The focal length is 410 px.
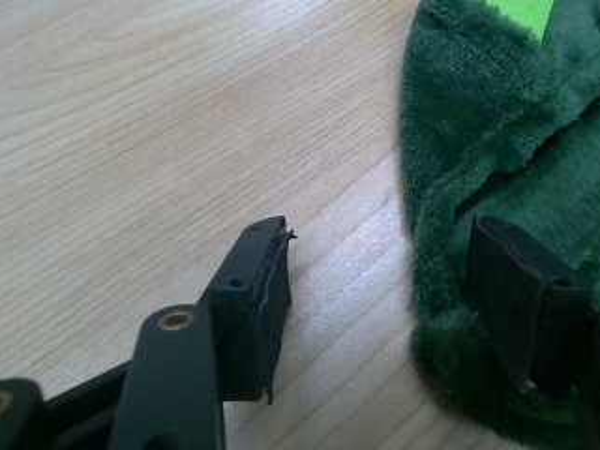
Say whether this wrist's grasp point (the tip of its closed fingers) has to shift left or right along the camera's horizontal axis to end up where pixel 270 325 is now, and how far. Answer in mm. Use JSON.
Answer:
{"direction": "left", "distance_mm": 25}

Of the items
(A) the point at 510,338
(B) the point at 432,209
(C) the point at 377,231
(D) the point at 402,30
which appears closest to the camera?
(A) the point at 510,338

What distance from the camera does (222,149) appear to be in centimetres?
13.0

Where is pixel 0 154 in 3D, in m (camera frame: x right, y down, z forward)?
(-0.093, -0.022, 0.134)

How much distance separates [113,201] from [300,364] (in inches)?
2.87

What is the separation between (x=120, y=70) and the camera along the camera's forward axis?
0.144 meters

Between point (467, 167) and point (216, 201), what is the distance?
71 mm

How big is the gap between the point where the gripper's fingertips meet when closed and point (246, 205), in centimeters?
3.9

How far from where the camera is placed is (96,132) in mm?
135

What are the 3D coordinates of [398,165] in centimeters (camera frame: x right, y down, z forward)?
(3.0, -1.8, 12.4)

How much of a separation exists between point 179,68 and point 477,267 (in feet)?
0.382

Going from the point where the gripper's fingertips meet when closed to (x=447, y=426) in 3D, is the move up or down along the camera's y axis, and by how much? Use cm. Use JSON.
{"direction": "down", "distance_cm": 4.1}

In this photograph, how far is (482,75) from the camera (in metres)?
0.113

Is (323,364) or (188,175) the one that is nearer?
(323,364)

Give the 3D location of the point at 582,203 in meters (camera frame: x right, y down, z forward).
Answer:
(0.068, -0.005, 0.092)

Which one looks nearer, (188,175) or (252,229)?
(252,229)

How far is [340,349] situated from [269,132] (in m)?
0.070

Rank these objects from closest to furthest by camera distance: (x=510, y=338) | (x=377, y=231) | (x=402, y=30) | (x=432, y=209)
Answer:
(x=510, y=338) < (x=432, y=209) < (x=377, y=231) < (x=402, y=30)

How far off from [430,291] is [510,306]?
0.066 feet

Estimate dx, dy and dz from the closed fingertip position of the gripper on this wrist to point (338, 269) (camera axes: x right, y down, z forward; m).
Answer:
(-0.009, 0.005, 0.001)

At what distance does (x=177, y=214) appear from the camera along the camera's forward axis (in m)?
0.123

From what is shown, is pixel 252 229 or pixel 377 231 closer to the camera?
pixel 252 229

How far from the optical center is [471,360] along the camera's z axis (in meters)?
0.082

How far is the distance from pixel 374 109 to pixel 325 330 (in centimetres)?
7.2

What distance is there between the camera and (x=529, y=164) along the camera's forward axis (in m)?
0.096

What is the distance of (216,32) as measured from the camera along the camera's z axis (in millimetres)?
148

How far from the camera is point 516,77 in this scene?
10.8 centimetres
